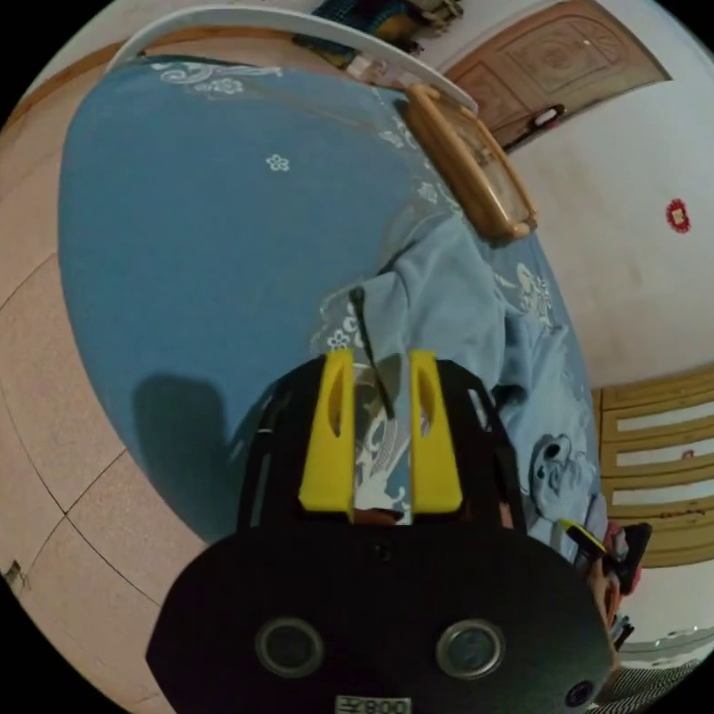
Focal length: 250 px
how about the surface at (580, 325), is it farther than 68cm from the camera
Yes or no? Yes
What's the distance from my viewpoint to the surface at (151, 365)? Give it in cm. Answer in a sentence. The camera sees the surface at (151, 365) at a depth of 13cm.
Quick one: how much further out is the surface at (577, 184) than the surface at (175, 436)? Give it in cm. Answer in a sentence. Relative to the surface at (175, 436), the surface at (577, 184) is further back by 92cm.
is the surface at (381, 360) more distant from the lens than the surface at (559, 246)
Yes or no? No
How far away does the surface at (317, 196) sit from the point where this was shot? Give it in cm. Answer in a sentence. The surface at (317, 196) has a depth from the camera of 21cm.
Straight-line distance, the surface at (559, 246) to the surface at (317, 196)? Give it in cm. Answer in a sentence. The surface at (559, 246) and the surface at (317, 196) sit about 206cm from each other.
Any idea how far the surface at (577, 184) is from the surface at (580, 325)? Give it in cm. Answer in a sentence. The surface at (577, 184) and the surface at (580, 325) are 116cm apart.
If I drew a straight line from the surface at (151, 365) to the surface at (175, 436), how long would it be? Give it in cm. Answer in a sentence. Measured in 3D, the distance from the surface at (151, 365) to the surface at (175, 436) is 4cm.
